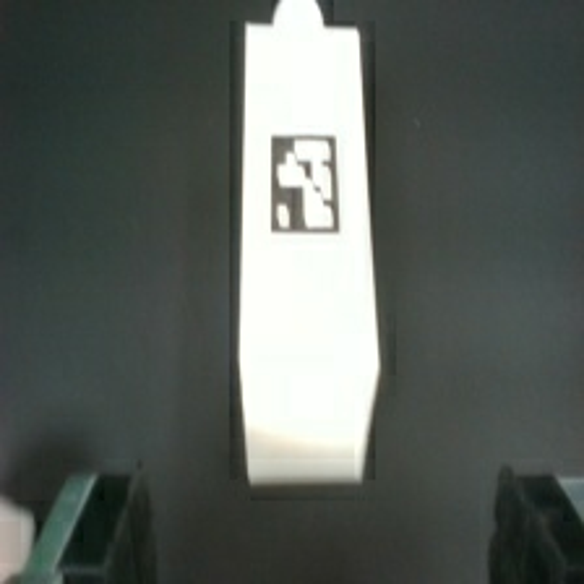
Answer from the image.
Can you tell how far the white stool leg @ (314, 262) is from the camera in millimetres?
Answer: Looks like 108 mm.
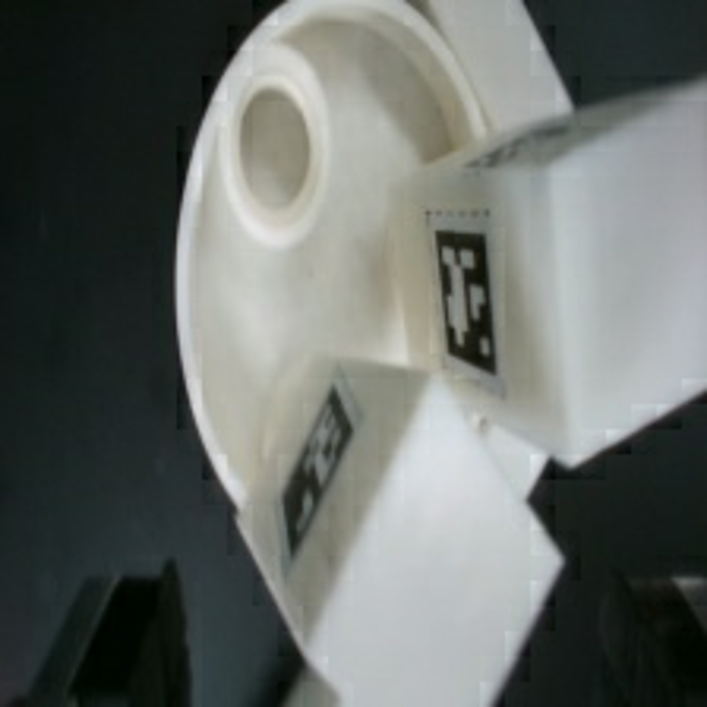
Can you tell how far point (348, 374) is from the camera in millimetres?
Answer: Looks like 117 mm.
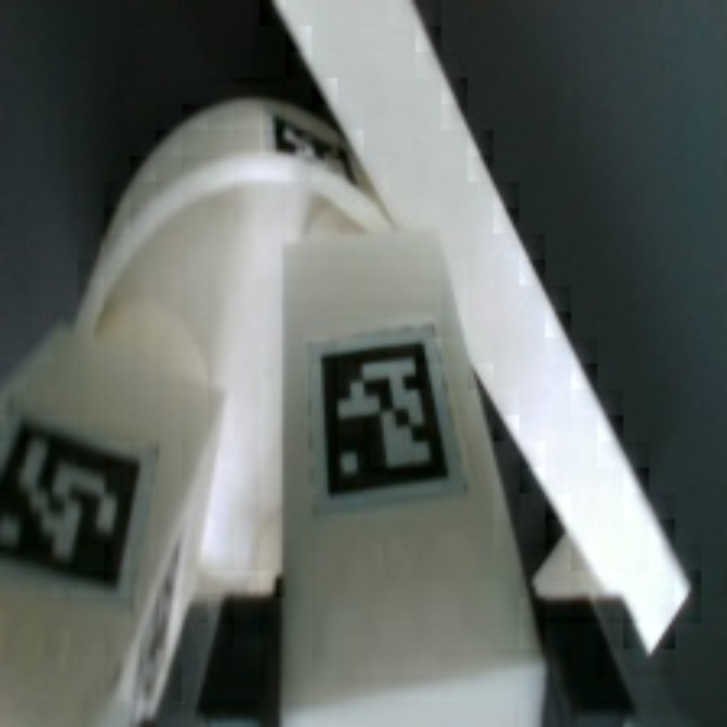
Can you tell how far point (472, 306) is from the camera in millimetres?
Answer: Looks like 131 mm.
